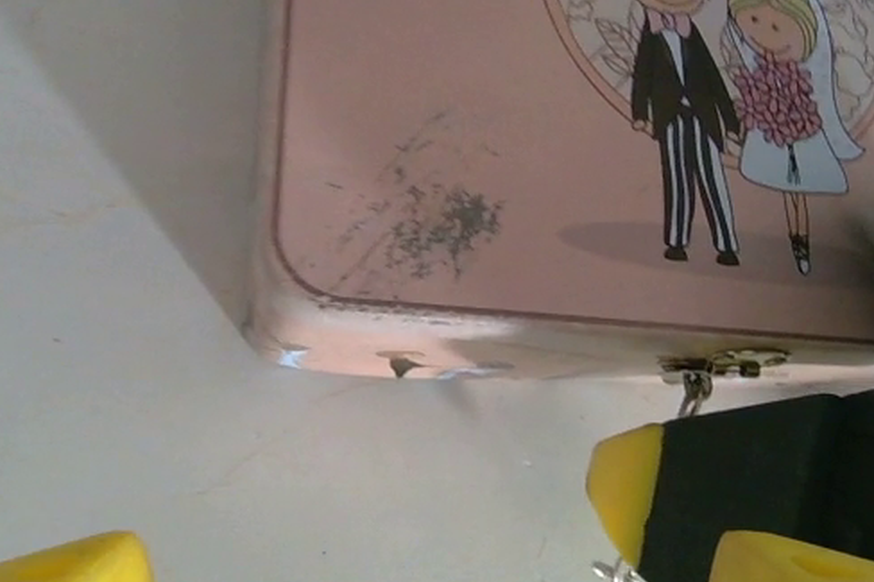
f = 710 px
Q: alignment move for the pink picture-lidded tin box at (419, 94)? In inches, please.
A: 0.1 inches to the left, 1.8 inches up
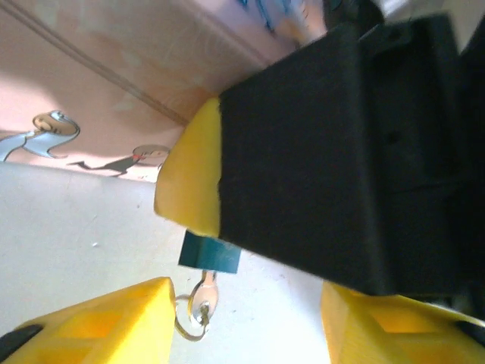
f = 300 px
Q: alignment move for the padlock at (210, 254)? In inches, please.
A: 0.4 inches to the left, 0.7 inches up
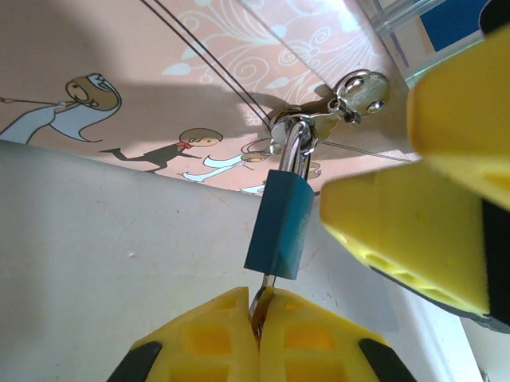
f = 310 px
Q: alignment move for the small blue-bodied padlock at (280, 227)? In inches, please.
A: 0.2 inches to the right, 1.2 inches up
